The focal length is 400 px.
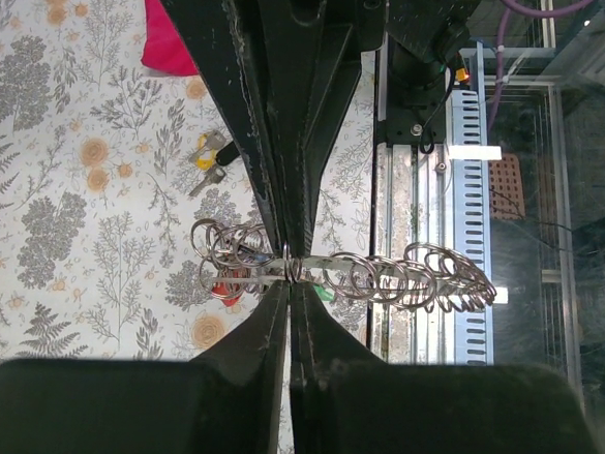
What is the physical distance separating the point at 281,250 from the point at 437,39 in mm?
350

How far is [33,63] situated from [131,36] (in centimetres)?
15.1

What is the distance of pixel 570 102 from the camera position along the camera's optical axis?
1.607 ft

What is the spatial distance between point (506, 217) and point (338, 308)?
0.715 feet

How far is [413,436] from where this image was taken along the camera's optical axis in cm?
2.9

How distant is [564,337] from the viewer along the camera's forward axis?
422 mm

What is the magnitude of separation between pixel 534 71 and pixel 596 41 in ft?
0.43

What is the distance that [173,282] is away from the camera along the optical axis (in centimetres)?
47.8

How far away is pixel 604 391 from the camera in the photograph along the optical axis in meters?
0.41

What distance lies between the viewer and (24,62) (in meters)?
0.58

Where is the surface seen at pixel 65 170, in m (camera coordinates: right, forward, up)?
(-0.316, 0.530, 0.076)

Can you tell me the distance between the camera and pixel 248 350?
0.08 meters

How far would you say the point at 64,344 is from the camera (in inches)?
18.53

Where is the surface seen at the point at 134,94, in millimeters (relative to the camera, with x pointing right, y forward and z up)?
(-229, 549, 181)

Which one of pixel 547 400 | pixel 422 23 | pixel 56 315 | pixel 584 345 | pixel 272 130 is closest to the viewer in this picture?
pixel 547 400

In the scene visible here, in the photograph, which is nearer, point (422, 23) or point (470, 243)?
point (422, 23)

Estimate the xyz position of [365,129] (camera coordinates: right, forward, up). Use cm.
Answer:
(7.8, 50.5, 12.1)

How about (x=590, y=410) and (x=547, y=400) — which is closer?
(x=547, y=400)

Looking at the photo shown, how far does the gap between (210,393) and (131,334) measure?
48.9 centimetres

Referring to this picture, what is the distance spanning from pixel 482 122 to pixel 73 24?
23.16 inches

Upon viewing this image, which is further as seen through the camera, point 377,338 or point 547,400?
point 377,338

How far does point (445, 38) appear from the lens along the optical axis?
0.39m

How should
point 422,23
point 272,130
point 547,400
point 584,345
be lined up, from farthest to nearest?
point 584,345 > point 422,23 > point 272,130 > point 547,400
